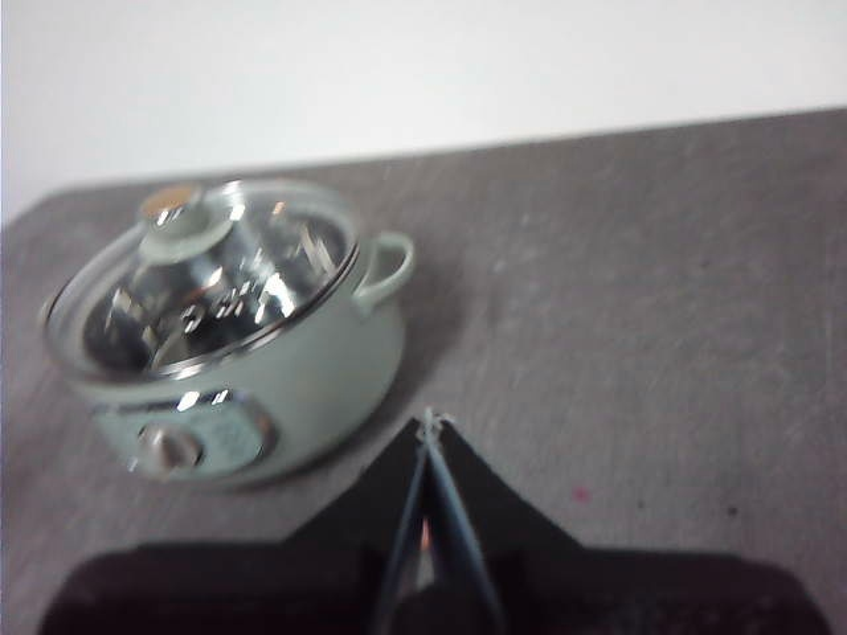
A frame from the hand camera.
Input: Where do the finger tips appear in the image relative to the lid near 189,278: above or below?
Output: Below.
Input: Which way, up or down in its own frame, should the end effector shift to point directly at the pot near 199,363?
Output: Down.
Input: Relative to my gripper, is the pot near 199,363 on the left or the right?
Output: Left.
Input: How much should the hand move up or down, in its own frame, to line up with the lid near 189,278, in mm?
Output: Down by 85 mm.
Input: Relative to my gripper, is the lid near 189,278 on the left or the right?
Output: Left.
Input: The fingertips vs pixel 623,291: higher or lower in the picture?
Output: Lower.
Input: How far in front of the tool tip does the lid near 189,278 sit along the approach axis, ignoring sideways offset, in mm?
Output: Approximately 378 mm.
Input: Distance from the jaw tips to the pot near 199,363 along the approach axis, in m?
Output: Approximately 0.211 m.
